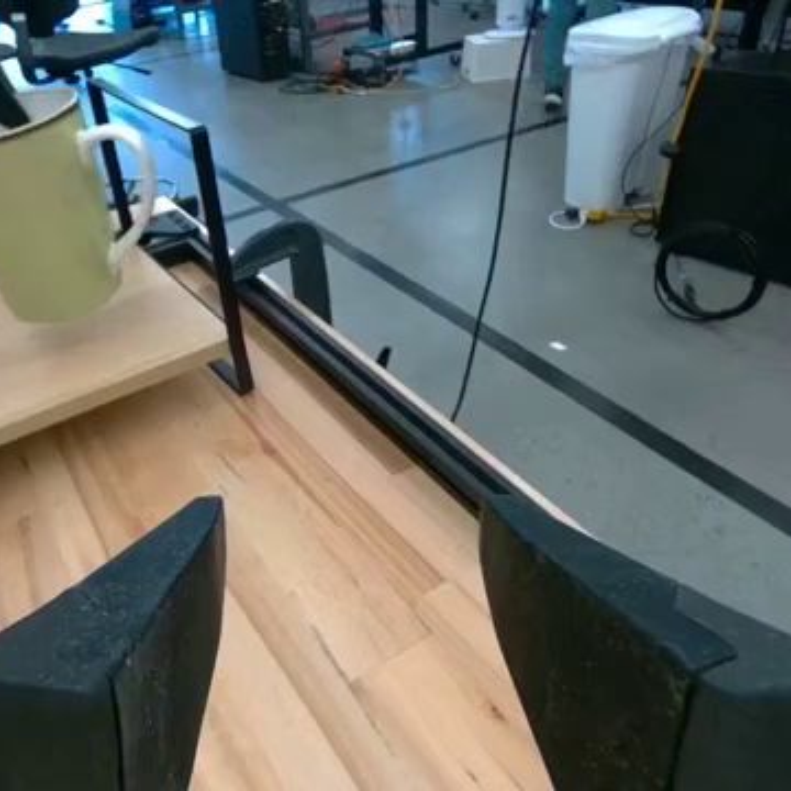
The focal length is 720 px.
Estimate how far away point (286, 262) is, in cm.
62.2
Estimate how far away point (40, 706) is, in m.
0.046
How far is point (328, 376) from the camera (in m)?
0.503
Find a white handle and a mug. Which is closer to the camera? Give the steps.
White handle: pixel (119, 244), depth ~ 45.3 cm
Mug: pixel (18, 179), depth ~ 39.2 cm
Compare the depths: 39.2 < 45.3
Closer to the camera: mug
